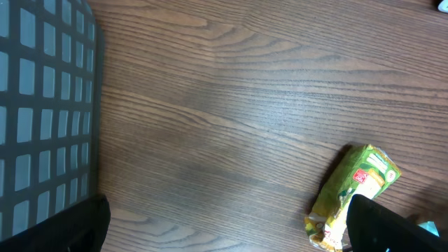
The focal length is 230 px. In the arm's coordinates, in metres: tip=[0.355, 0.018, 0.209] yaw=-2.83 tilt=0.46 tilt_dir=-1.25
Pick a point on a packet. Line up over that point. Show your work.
Packet: pixel (366, 172)
Going straight down, the gripper lands at: (224, 151)
Offset right in the picture: about 0.167 m
Offset up in the picture: about -0.017 m
Picture right, in the arm's axes = (cos(yaw), sin(yaw)) = (cos(-2.83), sin(-2.83)) = (-0.952, -0.307)
Picture up, in the arm's axes = (-sin(yaw), cos(yaw)) = (0.307, -0.952)
Move = offset right * picture right + offset up * picture up = 0.167 * (-0.952, -0.307) + (-0.017) * (0.307, -0.952) = (-0.164, -0.035) m
New position = tip + move = (0.355, 0.018) + (-0.164, -0.035) = (0.191, -0.017) m
Length of the move = sqrt((-0.164)^2 + (-0.035)^2) = 0.168 m
Lined up before the move (within 0.02 m)? 0.168 >= 0.02, so no
